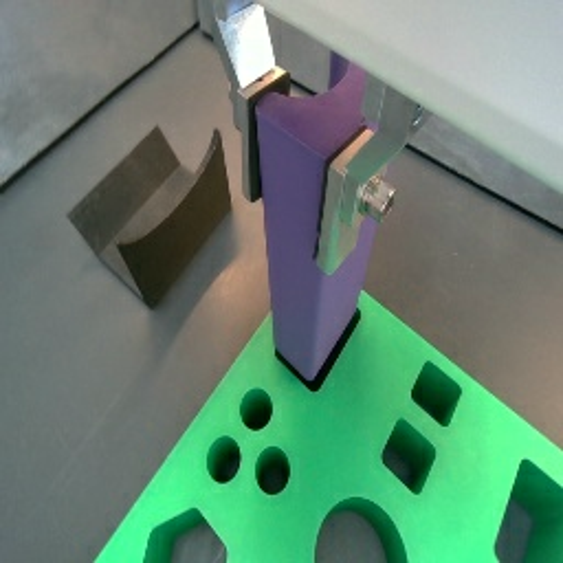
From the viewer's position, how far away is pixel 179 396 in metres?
0.288

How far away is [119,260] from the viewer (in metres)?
0.342

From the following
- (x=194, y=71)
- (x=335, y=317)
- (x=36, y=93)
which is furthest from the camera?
(x=194, y=71)

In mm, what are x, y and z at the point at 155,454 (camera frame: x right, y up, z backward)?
(-94, -101, -270)

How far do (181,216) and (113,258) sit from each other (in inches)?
3.49

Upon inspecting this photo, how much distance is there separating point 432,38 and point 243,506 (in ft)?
0.665

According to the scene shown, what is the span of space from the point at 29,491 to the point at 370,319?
0.911ft

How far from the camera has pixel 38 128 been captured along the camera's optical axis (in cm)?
40.9

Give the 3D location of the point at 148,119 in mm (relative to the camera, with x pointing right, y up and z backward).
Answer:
(-163, 158, -440)

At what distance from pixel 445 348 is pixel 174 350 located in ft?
0.778

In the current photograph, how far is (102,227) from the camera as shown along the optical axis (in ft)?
1.129

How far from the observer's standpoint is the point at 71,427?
280 mm

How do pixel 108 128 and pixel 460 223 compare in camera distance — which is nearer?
pixel 460 223

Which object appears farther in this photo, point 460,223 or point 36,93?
point 36,93

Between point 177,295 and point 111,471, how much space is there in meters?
0.124

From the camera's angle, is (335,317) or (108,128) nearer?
(335,317)

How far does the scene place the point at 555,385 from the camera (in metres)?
0.281

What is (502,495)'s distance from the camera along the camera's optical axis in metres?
0.204

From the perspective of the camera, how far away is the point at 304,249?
15.6 cm

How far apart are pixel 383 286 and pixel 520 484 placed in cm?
15.1

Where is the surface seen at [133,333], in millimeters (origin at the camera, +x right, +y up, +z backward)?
(-130, -34, -315)

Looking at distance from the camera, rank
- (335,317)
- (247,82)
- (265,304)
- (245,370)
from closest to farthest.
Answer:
(247,82), (335,317), (245,370), (265,304)

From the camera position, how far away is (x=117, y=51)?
1.494ft
